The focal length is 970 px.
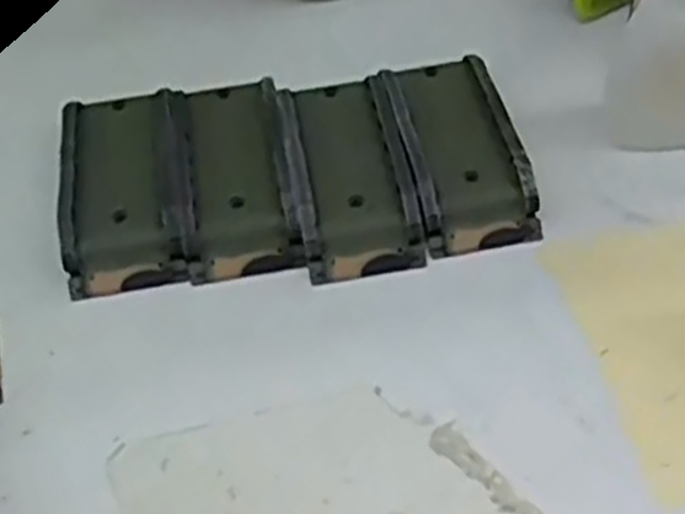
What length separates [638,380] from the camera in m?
0.320

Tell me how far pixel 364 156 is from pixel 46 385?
0.468ft

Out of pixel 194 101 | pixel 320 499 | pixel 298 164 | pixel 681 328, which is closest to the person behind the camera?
pixel 320 499

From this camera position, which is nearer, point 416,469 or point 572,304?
point 416,469

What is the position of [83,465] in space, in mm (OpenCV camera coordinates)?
(-83, 67, 315)

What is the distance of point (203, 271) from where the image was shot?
1.173 ft

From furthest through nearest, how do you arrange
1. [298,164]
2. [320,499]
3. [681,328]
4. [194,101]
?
[194,101]
[298,164]
[681,328]
[320,499]

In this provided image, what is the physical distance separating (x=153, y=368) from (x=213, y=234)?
0.054m

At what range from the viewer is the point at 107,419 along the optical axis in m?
0.324

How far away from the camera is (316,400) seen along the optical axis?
323mm

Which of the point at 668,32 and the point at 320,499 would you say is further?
the point at 668,32

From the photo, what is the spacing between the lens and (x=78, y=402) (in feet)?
1.084

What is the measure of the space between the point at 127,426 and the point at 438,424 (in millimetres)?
102

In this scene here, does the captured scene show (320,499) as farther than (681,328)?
No

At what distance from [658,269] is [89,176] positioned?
0.219 meters

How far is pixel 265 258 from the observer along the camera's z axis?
35.9 centimetres

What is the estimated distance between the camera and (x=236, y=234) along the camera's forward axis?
0.357 m

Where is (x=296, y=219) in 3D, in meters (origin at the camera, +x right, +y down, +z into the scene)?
(-0.017, -0.014, 0.354)

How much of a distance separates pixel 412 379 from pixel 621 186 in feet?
0.398

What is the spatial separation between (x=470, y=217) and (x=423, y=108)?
0.059m

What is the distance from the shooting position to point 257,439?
315 millimetres

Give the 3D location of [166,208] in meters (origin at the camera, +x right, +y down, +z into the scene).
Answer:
(-0.065, -0.018, 0.359)

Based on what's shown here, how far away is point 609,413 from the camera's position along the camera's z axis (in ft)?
1.021
